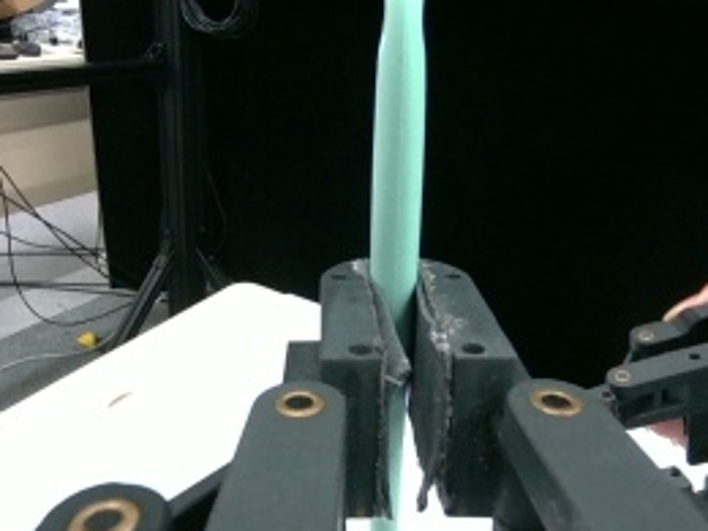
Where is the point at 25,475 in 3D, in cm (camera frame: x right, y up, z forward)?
(-23.0, -14.7, 40.4)

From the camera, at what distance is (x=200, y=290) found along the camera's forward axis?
61.29 inches

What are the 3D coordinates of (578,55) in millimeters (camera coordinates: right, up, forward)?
(384, 360, 1017)

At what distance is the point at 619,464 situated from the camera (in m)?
0.06

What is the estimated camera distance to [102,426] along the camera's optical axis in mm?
457

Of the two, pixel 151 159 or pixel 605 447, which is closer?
pixel 605 447

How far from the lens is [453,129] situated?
116.4 cm

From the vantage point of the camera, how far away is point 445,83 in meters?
1.14

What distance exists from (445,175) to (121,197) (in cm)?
80.1

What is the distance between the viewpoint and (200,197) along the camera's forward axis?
146.6cm

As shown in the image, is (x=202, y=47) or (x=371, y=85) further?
(x=202, y=47)

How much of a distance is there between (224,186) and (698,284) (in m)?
1.05

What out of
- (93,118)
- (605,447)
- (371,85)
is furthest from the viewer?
(93,118)

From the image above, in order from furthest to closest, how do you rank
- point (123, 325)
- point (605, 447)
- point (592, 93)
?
1. point (123, 325)
2. point (592, 93)
3. point (605, 447)

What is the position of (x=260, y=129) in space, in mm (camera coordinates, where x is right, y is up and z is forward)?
(-219, 316, 1365)

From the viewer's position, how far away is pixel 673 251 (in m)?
1.05

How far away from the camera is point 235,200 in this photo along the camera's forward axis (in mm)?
1471

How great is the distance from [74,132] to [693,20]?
147.9cm

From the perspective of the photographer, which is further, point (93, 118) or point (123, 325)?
point (123, 325)

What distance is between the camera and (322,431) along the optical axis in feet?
0.22

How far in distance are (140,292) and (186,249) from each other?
0.16 m

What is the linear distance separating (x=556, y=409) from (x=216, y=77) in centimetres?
141.7

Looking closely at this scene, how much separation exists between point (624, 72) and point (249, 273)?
97.4cm
